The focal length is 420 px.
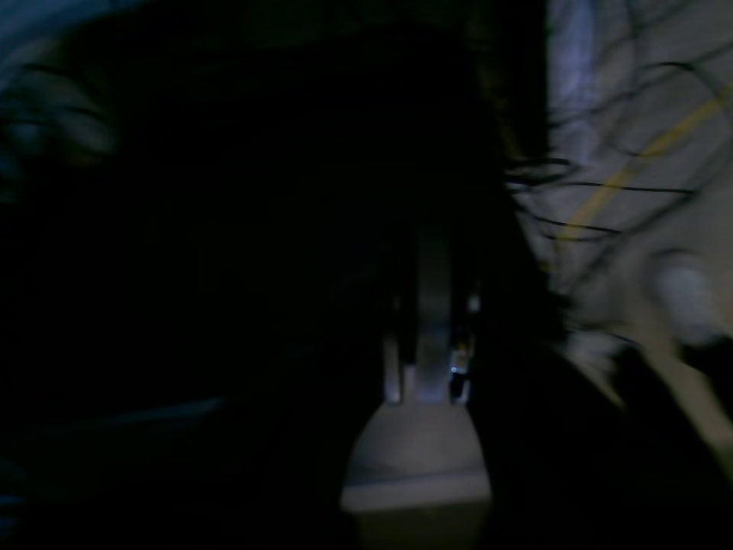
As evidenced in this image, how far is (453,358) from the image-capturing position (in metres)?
0.090

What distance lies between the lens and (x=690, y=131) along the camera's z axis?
0.278 meters

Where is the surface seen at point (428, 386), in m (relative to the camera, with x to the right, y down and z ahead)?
(0.014, 0.025, 0.094)

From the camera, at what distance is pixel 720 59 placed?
0.243 m

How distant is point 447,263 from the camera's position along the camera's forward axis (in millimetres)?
90

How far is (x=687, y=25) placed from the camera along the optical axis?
23.2 centimetres

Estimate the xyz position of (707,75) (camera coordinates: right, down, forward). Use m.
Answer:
(0.230, -0.136, 0.251)

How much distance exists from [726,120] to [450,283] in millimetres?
327

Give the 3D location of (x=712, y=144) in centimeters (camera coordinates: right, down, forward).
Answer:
(26.4, -10.0, 28.4)

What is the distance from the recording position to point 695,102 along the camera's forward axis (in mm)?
264

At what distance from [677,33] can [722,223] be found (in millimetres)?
191

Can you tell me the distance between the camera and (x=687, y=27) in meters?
0.233

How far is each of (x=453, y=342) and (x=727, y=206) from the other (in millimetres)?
382

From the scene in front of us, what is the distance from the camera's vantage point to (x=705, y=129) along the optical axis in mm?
276

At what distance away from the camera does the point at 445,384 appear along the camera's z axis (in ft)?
0.305
